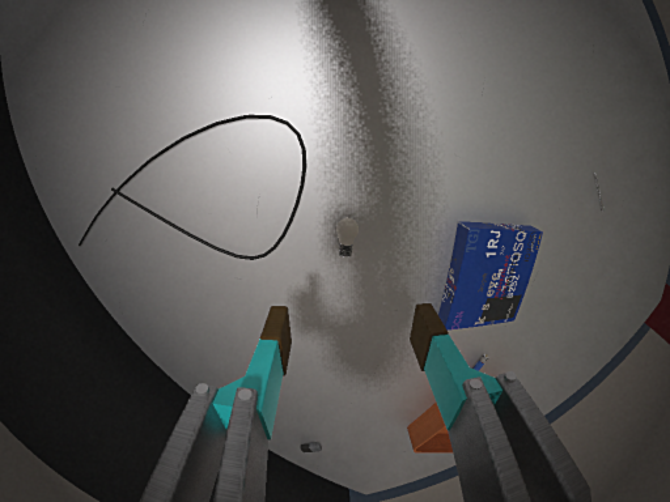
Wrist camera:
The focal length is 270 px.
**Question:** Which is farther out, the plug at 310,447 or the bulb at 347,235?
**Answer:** That would be the plug.

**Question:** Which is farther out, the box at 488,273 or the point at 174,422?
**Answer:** That would be the point at 174,422.

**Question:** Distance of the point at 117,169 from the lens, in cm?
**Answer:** It's 20.0 cm away.

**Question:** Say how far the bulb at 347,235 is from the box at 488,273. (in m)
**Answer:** roughly 0.154 m

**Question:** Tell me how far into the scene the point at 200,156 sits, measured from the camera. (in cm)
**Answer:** Roughly 20.7 cm from the viewpoint.

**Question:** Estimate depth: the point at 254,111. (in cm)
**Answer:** Maybe 19.6 cm.

